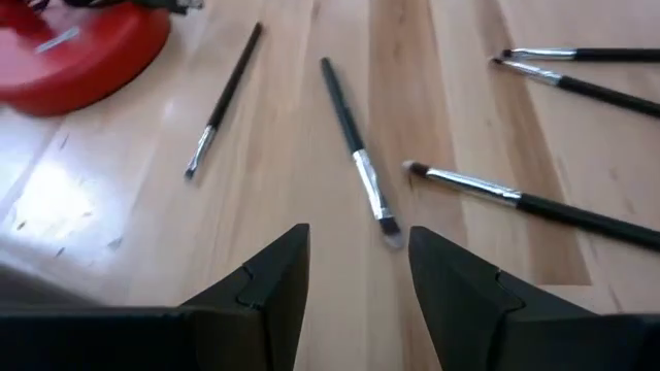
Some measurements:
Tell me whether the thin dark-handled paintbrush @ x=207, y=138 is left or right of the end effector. Left, that's it.
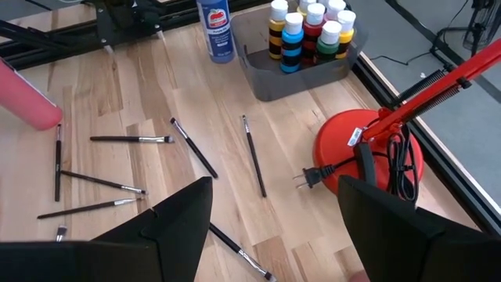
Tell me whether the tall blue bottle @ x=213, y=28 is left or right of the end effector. Left, that's it.
